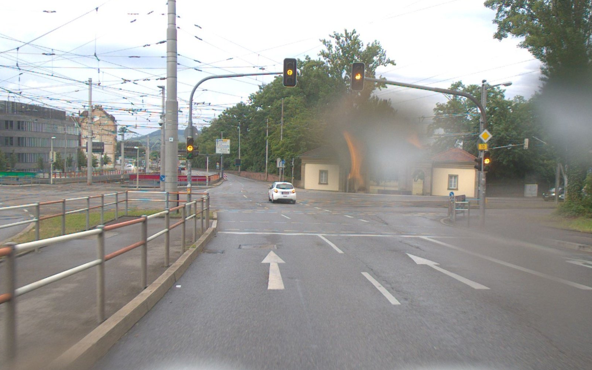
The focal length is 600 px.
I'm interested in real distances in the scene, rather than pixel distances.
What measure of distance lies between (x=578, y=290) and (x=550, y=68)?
879 inches

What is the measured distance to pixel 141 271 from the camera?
1026 centimetres

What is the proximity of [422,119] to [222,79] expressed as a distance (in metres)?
31.1

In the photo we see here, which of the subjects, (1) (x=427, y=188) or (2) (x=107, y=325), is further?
(1) (x=427, y=188)

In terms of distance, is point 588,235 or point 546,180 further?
point 546,180

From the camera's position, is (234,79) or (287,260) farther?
(234,79)

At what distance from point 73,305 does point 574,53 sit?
83.9 ft

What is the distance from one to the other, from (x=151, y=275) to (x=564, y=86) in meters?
24.2

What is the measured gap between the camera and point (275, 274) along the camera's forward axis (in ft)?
35.4

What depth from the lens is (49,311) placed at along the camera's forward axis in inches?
278

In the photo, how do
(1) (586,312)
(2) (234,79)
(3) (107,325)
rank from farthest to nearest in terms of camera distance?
(2) (234,79), (1) (586,312), (3) (107,325)

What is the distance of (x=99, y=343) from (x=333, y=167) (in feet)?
235

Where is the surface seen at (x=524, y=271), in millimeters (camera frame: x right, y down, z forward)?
(4510, 1622, 11631)

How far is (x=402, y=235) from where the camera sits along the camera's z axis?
2019cm

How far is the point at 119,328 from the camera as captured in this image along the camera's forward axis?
6.03 meters

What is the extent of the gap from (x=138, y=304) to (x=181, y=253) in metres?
5.49

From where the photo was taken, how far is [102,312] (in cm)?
625

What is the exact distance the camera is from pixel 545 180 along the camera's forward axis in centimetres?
7612

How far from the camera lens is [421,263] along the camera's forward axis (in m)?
12.7

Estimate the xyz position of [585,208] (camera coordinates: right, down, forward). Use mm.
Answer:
(14280, 1089, 28971)

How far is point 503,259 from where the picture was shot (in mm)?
13790

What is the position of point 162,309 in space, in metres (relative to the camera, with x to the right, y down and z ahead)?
(-1.73, 1.55, 7.82)

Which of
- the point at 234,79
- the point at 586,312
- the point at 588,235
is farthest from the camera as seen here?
the point at 234,79
